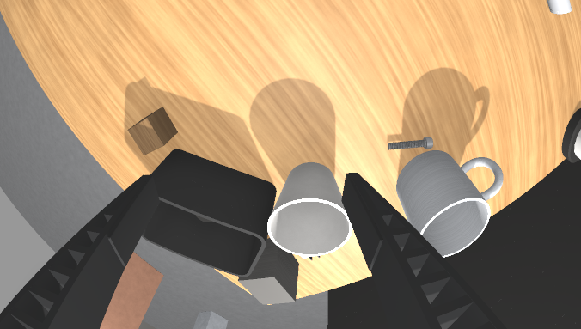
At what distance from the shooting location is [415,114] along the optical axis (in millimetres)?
229

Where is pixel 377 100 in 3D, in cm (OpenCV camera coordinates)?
(8.6, -6.2, 22.5)

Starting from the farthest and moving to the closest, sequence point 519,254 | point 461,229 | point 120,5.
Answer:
1. point 519,254
2. point 461,229
3. point 120,5

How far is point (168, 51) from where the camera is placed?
0.210 m

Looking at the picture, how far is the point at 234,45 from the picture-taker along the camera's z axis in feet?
0.675

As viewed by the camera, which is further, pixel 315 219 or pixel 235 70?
pixel 315 219

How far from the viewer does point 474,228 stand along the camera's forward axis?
0.209 meters

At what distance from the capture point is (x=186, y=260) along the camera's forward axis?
1779mm

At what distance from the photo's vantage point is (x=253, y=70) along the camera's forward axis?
21.8cm

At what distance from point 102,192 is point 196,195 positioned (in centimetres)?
182.9

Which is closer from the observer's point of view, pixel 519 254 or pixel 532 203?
pixel 519 254

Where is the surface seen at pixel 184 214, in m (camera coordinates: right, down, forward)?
(-0.139, 0.067, 0.300)

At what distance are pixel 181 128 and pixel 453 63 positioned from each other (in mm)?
300

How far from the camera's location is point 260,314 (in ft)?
7.262

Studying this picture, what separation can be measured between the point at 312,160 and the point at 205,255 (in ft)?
0.545

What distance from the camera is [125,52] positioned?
0.687ft

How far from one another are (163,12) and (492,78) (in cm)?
35.4

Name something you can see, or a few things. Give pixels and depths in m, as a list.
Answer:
- block (153,131): 0.222 m
- cup (309,217): 0.274 m
- mug (441,191): 0.198 m
- bolt (412,143): 0.237 m
- bin (214,203): 0.228 m
